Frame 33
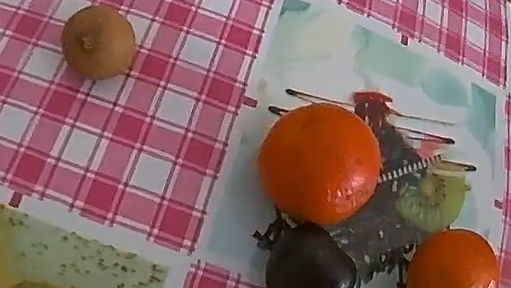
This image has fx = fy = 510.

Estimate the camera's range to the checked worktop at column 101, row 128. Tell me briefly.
Roughly 0.173m from the viewpoint.
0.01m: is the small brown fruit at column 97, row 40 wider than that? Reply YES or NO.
YES
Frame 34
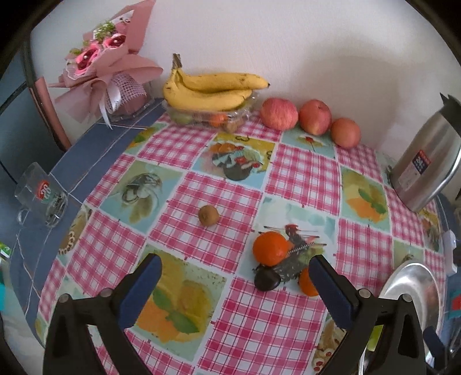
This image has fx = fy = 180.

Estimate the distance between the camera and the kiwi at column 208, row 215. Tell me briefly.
The kiwi at column 208, row 215 sits about 0.210m away.
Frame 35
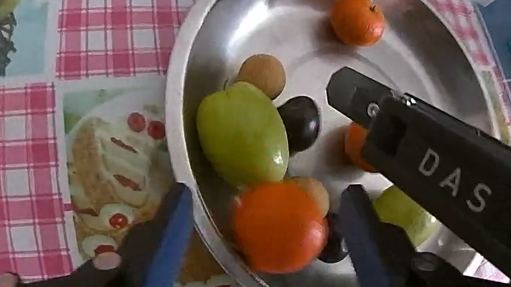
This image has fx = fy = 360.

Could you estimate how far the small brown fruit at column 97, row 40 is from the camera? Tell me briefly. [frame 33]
Looks like 0.159m.
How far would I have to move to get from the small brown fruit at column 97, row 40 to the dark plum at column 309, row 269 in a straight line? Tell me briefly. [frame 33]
0.099m or so.
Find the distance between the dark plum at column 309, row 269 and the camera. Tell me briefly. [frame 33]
About 0.150m.
